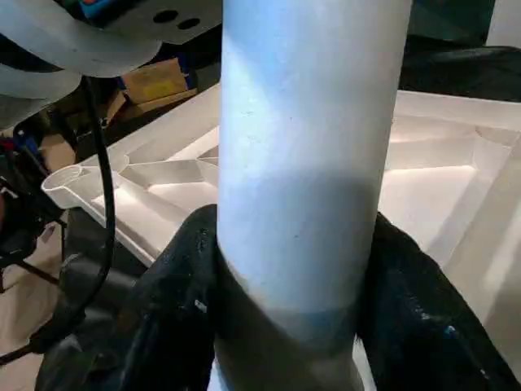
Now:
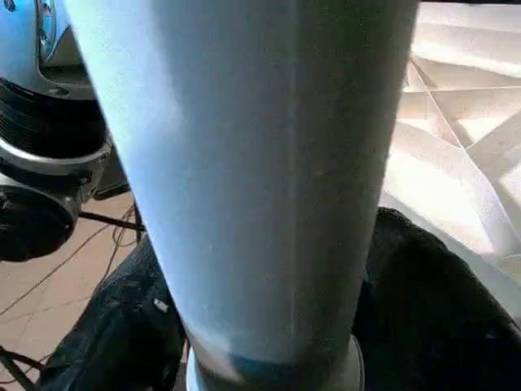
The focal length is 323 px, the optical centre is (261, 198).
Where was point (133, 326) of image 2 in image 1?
on the gripper
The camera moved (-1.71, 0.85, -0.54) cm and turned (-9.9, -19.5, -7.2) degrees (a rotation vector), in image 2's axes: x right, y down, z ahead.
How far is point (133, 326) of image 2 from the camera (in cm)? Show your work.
Same point in image 1: it moves with the camera, so can't triangulate
Depth by eye ≈ 6.5 cm
